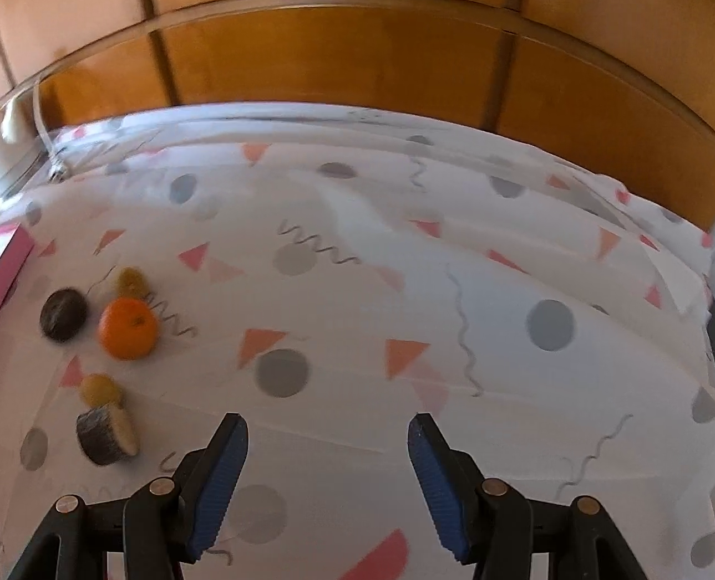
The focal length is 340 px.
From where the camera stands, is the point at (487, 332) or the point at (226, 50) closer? The point at (487, 332).
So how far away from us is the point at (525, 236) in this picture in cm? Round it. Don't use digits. Twenty-four centimetres.
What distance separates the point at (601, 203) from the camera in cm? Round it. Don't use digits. Twenty-seven centimetres.
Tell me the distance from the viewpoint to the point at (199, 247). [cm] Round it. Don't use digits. Twenty-four centimetres.
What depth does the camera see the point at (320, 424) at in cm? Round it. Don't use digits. Seventeen centimetres.
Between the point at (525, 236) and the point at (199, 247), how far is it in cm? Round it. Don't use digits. Twenty-five centimetres.
